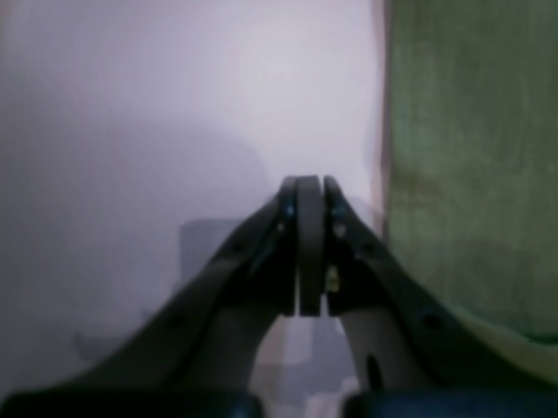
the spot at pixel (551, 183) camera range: 11.7 centimetres
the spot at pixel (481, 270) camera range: 12.8 centimetres
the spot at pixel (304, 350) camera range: 14.7 centimetres
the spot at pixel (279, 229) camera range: 9.1 centimetres
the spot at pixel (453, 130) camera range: 12.3 centimetres
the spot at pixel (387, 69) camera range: 12.0 centimetres
